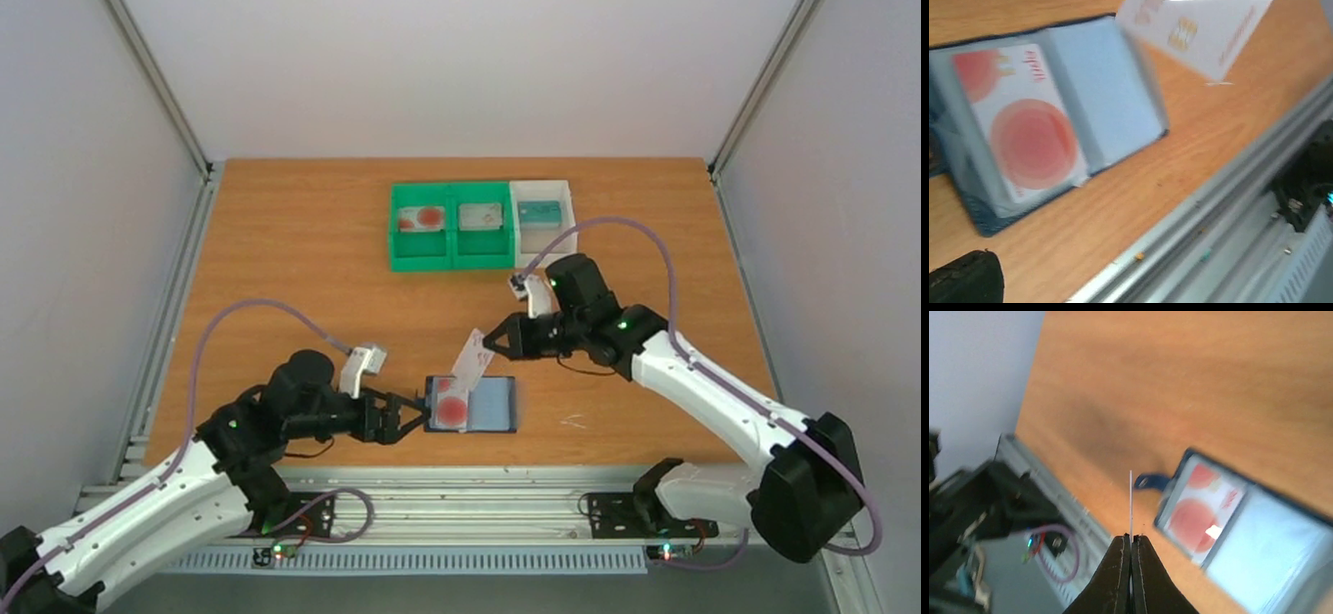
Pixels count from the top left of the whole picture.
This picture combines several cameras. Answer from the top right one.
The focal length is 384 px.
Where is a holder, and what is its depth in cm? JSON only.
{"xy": [1102, 93], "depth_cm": 26.1}
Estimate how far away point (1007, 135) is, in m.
0.211
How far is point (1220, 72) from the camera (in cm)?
16.2
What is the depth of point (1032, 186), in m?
0.216
